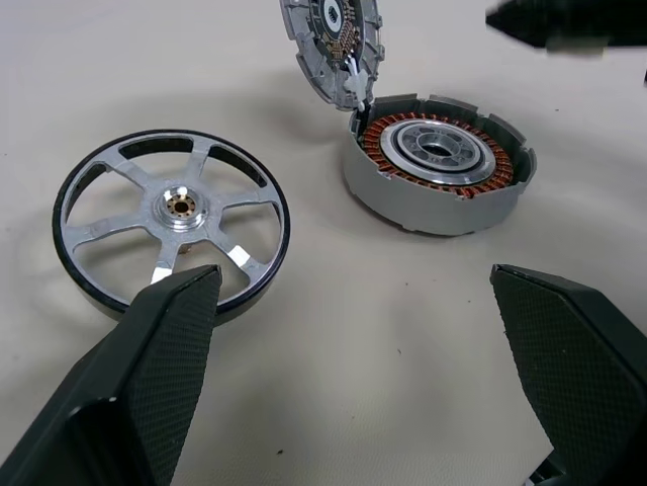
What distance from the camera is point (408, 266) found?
0.563ft

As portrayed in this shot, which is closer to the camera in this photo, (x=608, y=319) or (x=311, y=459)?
(x=608, y=319)

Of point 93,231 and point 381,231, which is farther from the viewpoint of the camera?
point 381,231

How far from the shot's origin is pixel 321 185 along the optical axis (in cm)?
20.4

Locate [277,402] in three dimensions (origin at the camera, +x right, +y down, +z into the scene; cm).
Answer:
(-1.4, 5.0, 12.4)

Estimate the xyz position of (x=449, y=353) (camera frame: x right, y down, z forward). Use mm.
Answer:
(46, 40, 143)

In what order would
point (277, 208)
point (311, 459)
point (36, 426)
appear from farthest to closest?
point (277, 208), point (311, 459), point (36, 426)

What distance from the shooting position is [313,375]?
0.133 metres

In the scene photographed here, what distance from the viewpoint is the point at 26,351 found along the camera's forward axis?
0.414 feet

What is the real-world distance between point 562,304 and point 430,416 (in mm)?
72

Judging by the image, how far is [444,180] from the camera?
0.180 m

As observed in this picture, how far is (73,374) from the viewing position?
2.36 inches

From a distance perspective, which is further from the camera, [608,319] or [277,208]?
[277,208]

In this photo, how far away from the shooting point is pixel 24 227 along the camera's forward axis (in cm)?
16.0

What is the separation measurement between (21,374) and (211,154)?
0.104 metres

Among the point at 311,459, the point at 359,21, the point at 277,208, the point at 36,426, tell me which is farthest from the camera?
the point at 359,21

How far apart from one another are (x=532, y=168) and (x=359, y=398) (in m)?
0.141

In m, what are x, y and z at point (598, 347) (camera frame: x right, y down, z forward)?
(0.046, 0.017, 0.064)

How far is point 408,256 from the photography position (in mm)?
176

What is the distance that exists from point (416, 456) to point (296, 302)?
2.61 inches

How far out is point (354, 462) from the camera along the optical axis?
11.7 centimetres

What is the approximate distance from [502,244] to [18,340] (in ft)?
0.658
